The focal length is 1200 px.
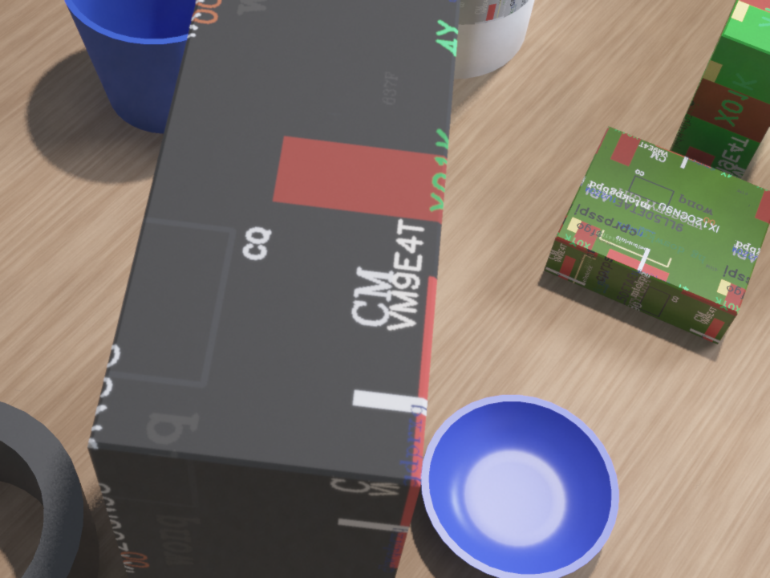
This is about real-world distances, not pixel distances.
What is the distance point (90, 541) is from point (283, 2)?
0.273 m

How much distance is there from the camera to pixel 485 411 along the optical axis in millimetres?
510

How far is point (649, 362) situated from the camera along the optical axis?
1.795ft

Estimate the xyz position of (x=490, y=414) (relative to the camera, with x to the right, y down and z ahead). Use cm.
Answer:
(4.5, 5.3, 51.2)

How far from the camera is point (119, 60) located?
0.537 metres

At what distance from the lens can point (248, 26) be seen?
244 mm

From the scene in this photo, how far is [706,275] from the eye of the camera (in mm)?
539

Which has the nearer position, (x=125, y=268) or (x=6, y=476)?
(x=6, y=476)

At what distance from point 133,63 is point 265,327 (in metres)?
0.357

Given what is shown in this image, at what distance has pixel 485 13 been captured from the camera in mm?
589

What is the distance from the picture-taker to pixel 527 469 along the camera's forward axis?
1.674 ft

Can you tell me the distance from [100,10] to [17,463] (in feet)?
0.764

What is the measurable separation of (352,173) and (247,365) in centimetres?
4.5

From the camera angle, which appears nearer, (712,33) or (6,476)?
(6,476)

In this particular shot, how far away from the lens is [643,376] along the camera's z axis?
543 mm

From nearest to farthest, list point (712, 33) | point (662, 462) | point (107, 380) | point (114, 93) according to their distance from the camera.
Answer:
point (107, 380), point (662, 462), point (114, 93), point (712, 33)

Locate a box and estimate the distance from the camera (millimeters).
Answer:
[662, 235], 549 millimeters

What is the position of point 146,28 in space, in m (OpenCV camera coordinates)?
(-0.121, -0.132, 0.609)
